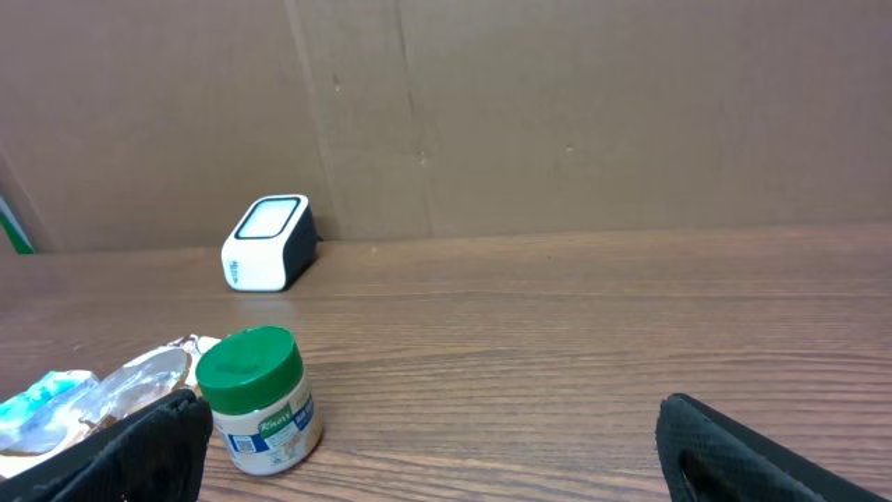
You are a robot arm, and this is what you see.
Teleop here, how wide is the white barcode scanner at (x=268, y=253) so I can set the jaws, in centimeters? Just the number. 11.5
